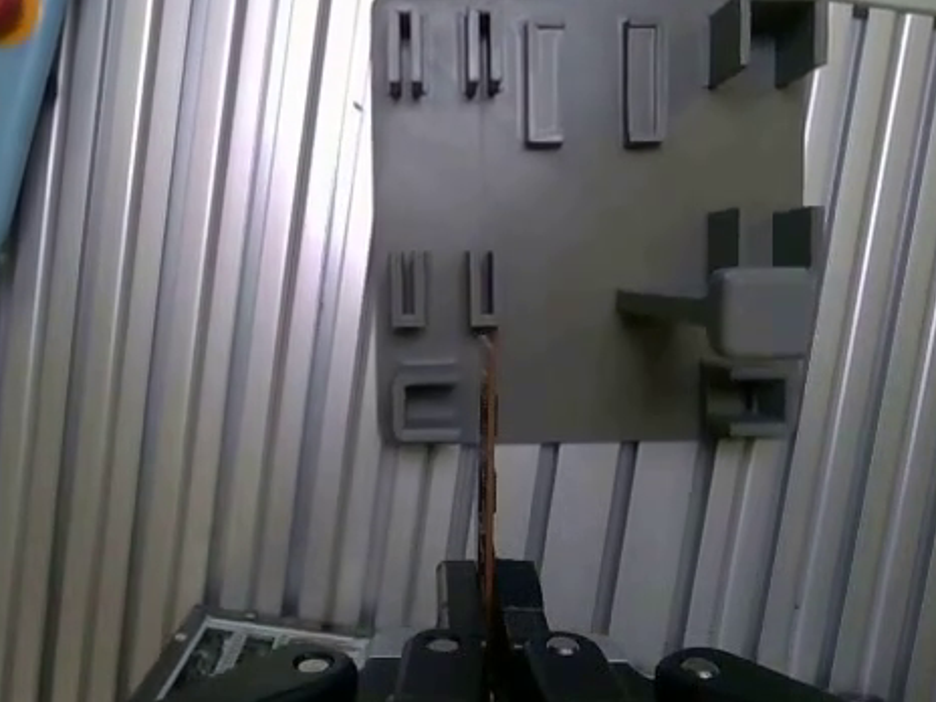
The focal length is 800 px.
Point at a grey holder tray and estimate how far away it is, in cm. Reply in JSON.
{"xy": [563, 134], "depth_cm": 37.6}
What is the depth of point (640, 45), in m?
0.371
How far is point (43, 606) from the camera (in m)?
0.401
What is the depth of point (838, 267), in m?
0.391
